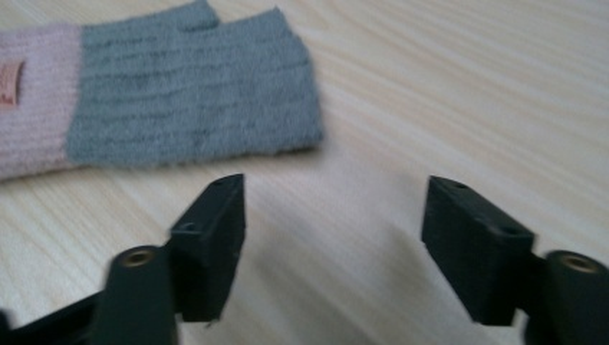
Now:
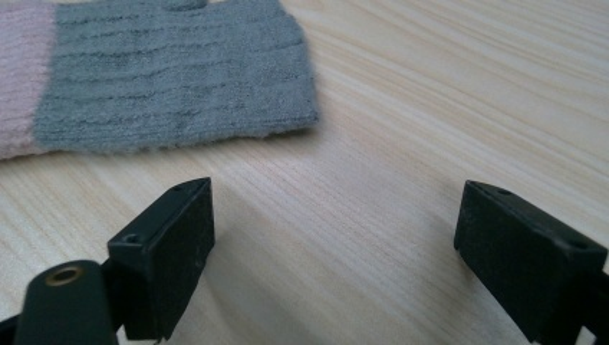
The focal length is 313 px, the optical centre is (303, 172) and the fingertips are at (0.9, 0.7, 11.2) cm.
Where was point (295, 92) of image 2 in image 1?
[301, 112]
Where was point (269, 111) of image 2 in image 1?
[277, 129]
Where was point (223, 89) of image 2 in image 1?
[235, 109]
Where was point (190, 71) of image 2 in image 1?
[205, 91]
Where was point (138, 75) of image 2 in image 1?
[157, 95]
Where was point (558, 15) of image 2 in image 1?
[547, 34]
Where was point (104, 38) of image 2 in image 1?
[126, 60]
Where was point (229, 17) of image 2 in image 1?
[239, 38]
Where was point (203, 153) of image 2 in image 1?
[218, 168]
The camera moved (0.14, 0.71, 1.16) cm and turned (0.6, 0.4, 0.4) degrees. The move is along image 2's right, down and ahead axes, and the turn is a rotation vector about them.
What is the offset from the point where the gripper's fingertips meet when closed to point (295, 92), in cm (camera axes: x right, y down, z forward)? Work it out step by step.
Match in image 1: (301, 112)
Lens distortion: small
With the camera's turn undone = (301, 112) rotated by (-0.6, -0.4, -0.4) degrees = (298, 115)
Disparity in y = 115 - 92 = 23 px
Pixels from centre = 115 - 172 = -57 px
Depth = (focal length * move down - pixels from centre * move ahead) / disparity = (313 * 0.71 - (-57) * 1.16) / 23 = (222.23 - (-66.12)) / 23 = 288.35 / 23 = 12.5 cm
Right of the camera = (x - centre x) * depth / focal length = (295 - 303) * 12.5 / 313 = -0.3 cm
Down from the camera = (y - centre y) * depth / focal length = (92 - 172) * 12.5 / 313 = -3.2 cm
From the fingertips = (right, down, depth) - fingertips = (-0.3, -3.2, 12.5) - (0.9, 0.7, 11.2) = (-1.2, -3.9, 1.3) cm
Between the fingers? no
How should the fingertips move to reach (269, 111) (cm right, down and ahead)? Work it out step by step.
Match in image 1: (277, 129)
Lens distortion: small
With the camera's turn undone = (277, 129) rotated by (-0.6, -0.4, -0.4) degrees = (275, 132)
Disparity in y = 132 - 111 = 21 px
Pixels from centre = 132 - 172 = -40 px
Depth = (focal length * move down - pixels from centre * move ahead) / disparity = (313 * 0.71 - (-40) * 1.16) / 21 = (222.23 - (-46.4)) / 21 = 268.63 / 21 = 12.8 cm
Right of the camera = (x - centre x) * depth / focal length = (269 - 303) * 12.8 / 313 = -1.4 cm
Down from the camera = (y - centre y) * depth / focal length = (111 - 172) * 12.8 / 313 = -2.5 cm
From the fingertips = (right, down, depth) - fingertips = (-1.4, -2.5, 12.8) - (0.9, 0.7, 11.2) = (-2.3, -3.2, 1.6) cm
Between the fingers? no
